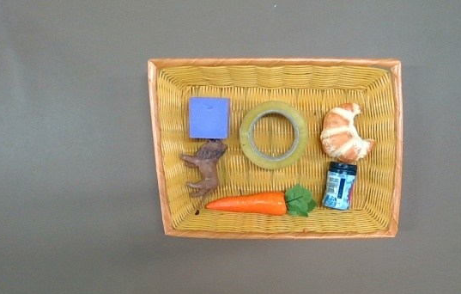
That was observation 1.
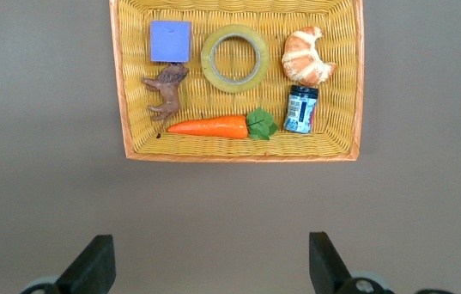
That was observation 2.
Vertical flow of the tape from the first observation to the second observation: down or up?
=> up
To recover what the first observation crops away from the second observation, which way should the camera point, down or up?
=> down
